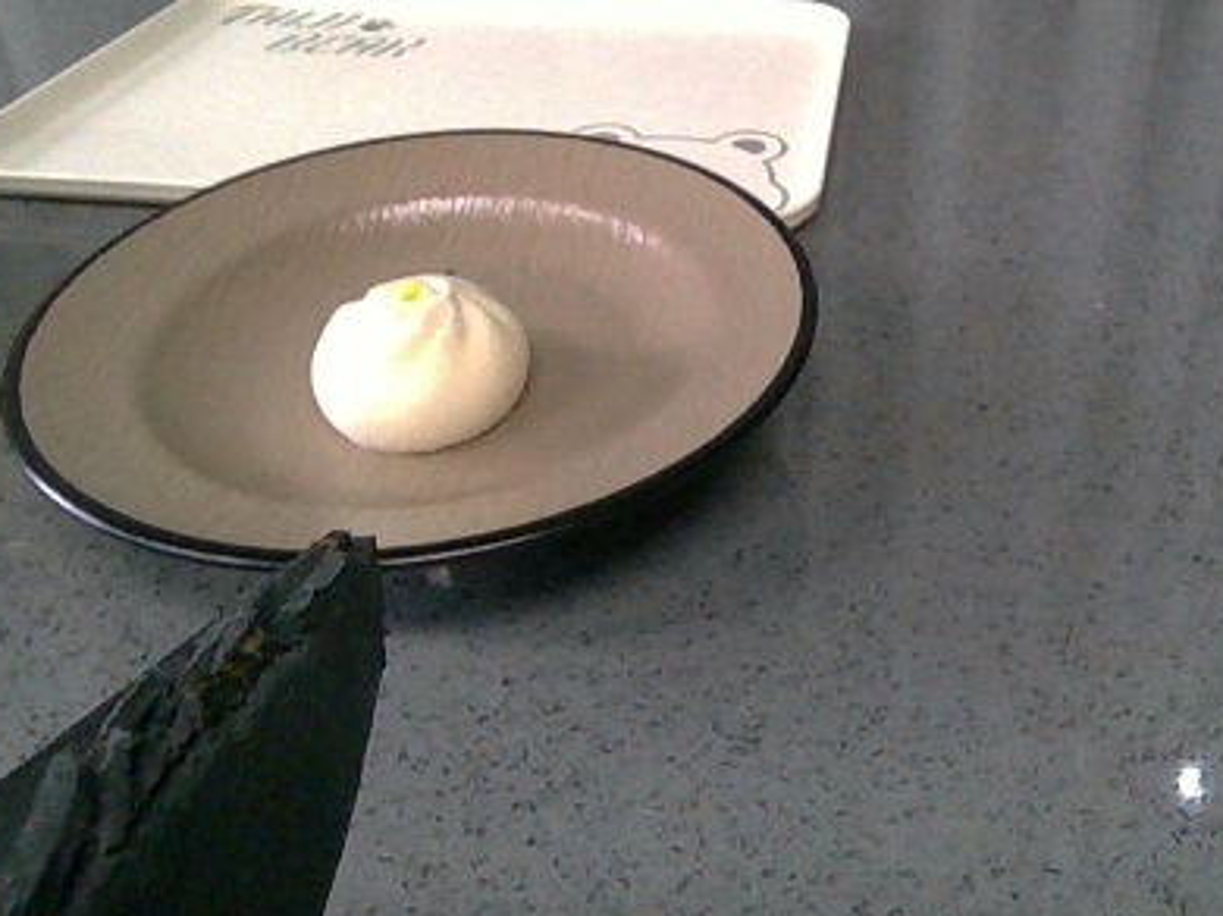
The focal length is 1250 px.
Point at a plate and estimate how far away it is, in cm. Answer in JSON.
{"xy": [672, 312], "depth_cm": 39.1}
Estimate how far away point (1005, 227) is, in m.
0.50
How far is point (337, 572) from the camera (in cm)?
9.0
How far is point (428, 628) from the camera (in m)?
0.32
